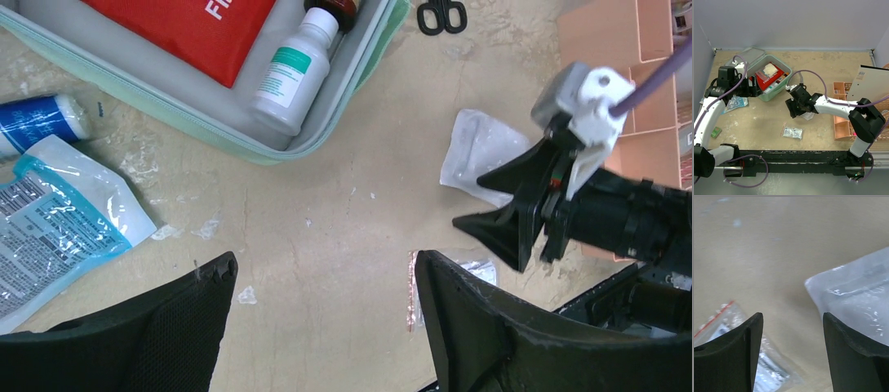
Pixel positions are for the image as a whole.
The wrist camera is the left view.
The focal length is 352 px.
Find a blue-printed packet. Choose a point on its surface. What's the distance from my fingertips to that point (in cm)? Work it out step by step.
Where the fingertips would meet: pixel (333, 258), depth: about 14.8 cm
Blue-printed packet: pixel (57, 220), depth: about 23.9 cm
Ahead = object depth - fingertip depth = 23.9 - 14.8 = 9.1 cm
Right of the fingertips: about -19.5 cm
Down from the fingertips: about -1.0 cm
Straight-line distance = sqrt(ahead^2 + right^2 + down^2) = sqrt(9.1^2 + (-19.5)^2 + (-1.0)^2) = 21.5 cm
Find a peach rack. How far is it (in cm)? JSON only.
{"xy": [604, 33], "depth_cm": 40.0}
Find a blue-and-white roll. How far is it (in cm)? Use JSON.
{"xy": [36, 135], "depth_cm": 22.6}
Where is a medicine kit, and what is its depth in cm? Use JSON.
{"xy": [163, 111], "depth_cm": 22.6}
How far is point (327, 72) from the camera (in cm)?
28.4
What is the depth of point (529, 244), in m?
0.27
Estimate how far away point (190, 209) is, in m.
0.29
